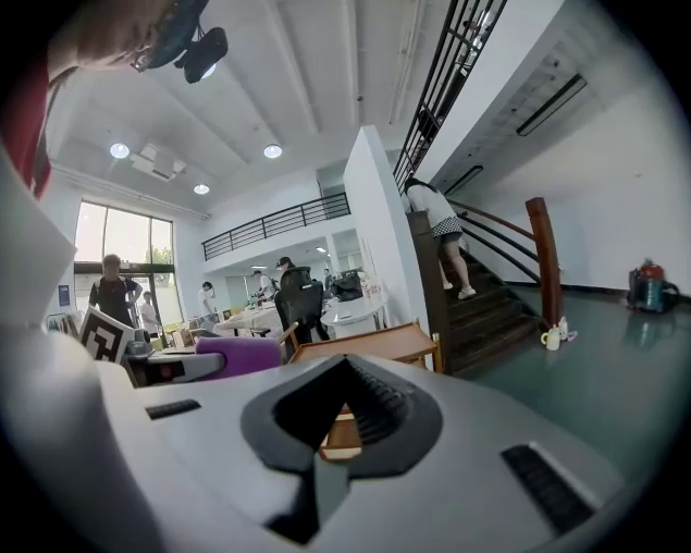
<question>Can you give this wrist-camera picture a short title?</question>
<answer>Busy two-level room with stairs</answer>
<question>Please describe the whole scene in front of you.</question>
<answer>A fisheye view shows a bright, high-ceilinged room with white walls, a railed upper level and a dark staircase on the right. Several people are around the room, including one on the stairs, with tables and a purple piece of furniture further back. Your black gripper jaws are in the foreground, and the green floor is visible on the right.</answer>
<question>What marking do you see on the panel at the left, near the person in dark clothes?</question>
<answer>A black-and-white square marker pattern</answer>
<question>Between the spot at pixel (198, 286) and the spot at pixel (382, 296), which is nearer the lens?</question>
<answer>the spot at pixel (382, 296)</answer>
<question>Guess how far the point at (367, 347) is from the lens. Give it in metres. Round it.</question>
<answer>0.7 m</answer>
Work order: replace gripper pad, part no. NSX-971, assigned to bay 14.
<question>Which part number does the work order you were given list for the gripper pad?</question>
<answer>NSX-971</answer>
